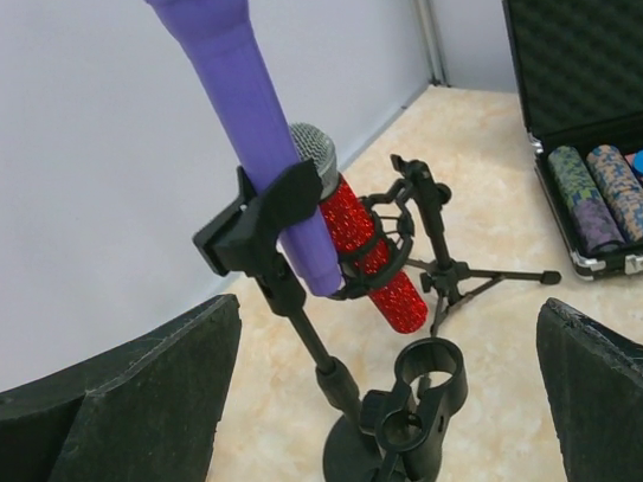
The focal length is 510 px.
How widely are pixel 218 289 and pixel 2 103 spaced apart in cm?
33.1

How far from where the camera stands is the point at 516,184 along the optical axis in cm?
65.8

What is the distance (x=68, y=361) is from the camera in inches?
24.97

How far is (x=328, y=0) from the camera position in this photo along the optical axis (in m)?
0.761

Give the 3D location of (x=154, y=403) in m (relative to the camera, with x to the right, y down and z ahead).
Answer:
(-0.031, 0.031, 0.101)

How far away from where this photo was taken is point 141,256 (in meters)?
0.667

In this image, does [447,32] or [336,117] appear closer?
[336,117]

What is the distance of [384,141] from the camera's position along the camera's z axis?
84.8cm

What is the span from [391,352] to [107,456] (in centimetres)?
47.7

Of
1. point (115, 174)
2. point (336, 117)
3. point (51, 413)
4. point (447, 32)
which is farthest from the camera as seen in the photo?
point (447, 32)

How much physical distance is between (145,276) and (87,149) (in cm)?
17.2

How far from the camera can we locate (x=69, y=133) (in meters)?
0.573

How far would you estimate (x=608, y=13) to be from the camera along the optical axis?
577 mm

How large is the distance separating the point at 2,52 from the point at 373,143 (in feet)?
1.671

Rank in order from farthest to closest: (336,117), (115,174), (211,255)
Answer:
(336,117) > (115,174) > (211,255)

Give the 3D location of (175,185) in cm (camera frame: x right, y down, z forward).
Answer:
(-18.2, -7.1, 67.5)

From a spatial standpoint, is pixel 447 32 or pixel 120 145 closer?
pixel 120 145

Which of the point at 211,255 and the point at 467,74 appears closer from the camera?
the point at 211,255

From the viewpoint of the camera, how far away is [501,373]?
0.475m

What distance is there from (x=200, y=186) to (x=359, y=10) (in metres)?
0.380

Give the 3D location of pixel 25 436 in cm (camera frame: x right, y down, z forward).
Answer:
(-3.6, 2.4, 6.7)

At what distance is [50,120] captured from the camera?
557 mm

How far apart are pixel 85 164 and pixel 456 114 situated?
0.552 meters
